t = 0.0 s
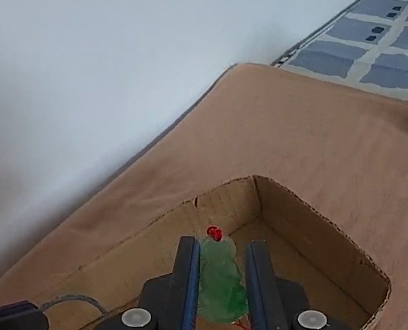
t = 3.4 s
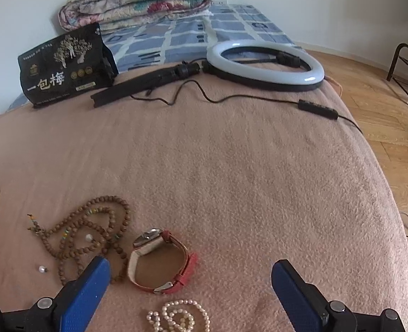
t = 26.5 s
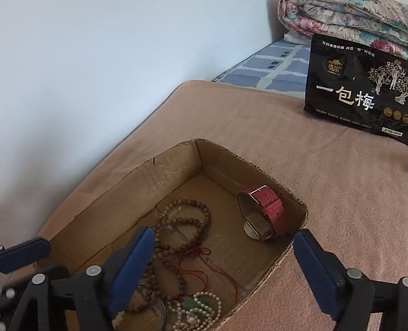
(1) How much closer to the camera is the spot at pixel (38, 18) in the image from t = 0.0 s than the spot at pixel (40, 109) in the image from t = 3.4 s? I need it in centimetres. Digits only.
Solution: 7.8
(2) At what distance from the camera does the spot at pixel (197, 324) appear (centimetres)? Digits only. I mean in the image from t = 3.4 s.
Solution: 14.9
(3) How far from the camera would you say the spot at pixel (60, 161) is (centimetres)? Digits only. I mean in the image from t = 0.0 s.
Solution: 41.9
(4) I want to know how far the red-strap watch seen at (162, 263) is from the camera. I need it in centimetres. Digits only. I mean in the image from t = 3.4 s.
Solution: 18.5
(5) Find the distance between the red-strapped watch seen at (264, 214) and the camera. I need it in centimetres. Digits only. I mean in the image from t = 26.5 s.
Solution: 17.4
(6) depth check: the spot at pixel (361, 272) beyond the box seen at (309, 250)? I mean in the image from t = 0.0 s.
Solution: nope
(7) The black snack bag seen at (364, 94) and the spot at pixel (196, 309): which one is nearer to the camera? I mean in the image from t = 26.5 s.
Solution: spot at pixel (196, 309)
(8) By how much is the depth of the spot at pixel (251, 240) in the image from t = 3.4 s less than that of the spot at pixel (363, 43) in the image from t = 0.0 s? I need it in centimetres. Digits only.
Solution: 44.1
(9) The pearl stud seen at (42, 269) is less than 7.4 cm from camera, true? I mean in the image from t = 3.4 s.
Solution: nope
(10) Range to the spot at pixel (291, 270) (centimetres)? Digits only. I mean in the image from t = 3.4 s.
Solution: 9.1
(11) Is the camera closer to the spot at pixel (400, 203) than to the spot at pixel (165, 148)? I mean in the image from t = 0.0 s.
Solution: yep
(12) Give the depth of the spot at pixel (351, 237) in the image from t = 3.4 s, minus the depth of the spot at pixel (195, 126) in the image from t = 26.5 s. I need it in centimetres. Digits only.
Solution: -19.9
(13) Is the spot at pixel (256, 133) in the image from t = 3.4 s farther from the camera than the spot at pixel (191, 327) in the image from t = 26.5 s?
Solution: yep
